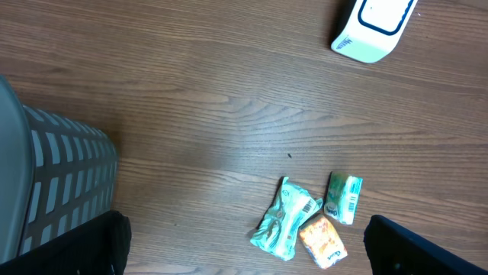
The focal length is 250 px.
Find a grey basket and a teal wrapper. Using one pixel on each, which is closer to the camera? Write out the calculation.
Grey basket: at (69, 189), depth ≈ 21.3 cm
Teal wrapper: at (293, 207), depth ≈ 39.6 cm
Depths: 21.3 < 39.6
Closer: grey basket
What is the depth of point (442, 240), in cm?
46.3
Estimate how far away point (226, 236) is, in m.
0.410
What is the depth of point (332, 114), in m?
0.435
